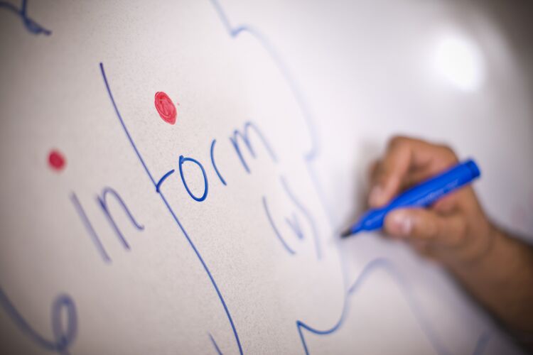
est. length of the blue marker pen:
0.120 meters
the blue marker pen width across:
0.016 meters
